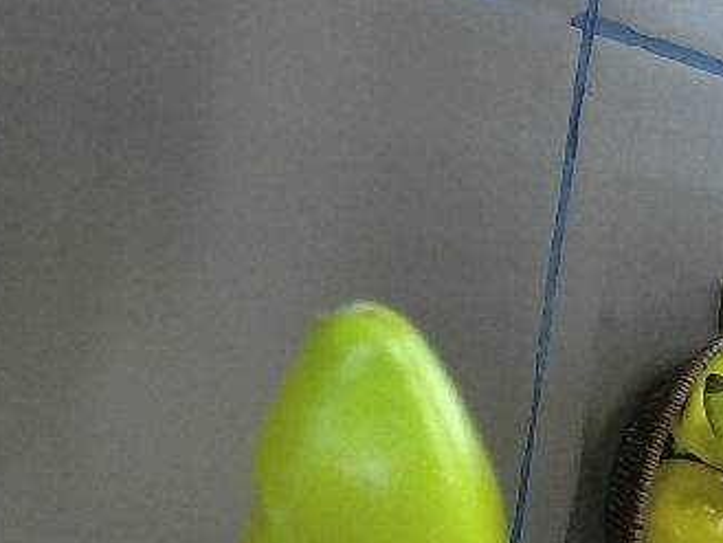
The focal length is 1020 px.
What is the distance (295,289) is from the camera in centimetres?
45.3

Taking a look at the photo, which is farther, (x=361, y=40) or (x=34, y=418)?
(x=361, y=40)

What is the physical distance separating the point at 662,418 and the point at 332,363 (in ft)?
1.554

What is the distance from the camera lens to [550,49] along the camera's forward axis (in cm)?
56.8

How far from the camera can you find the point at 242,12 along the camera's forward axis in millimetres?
409

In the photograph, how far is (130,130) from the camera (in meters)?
0.378

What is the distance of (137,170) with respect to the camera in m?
0.382

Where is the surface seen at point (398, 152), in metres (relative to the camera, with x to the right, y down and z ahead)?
(0.017, -0.056, 0.490)

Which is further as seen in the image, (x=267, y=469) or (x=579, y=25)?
(x=579, y=25)

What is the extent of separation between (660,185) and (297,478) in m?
0.540

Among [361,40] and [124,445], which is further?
[361,40]

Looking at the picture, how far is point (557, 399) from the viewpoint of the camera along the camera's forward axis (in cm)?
62.4

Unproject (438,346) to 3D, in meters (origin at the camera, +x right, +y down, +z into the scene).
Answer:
(0.039, 0.038, 0.534)

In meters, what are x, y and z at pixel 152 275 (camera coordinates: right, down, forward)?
(-0.082, 0.002, 0.394)

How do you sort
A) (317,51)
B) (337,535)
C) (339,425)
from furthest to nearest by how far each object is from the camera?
(317,51), (339,425), (337,535)

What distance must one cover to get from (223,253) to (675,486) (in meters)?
0.359

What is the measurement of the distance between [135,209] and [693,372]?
40.5 cm

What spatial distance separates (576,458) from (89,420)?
360 millimetres

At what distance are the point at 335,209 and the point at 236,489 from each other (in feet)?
0.432

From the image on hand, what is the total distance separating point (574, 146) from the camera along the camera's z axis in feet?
1.966

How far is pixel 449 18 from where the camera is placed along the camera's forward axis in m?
0.503

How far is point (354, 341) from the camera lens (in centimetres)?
21.3

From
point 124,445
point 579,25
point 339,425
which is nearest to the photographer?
point 339,425
